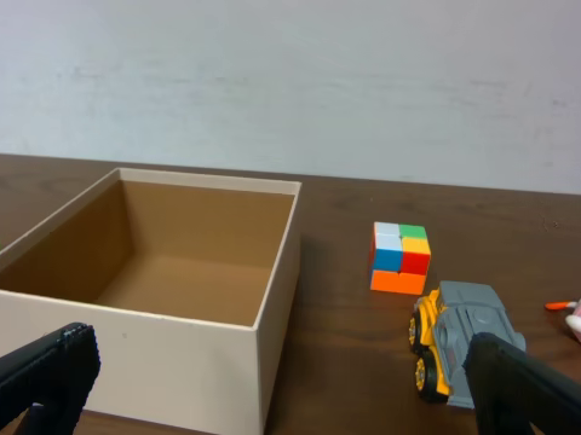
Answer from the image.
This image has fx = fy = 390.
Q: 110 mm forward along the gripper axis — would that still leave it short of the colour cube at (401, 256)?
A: yes
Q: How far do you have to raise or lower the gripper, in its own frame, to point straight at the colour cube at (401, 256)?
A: down: 111 mm
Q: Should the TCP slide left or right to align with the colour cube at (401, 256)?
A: right
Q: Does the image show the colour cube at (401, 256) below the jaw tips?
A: no
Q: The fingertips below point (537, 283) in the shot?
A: yes
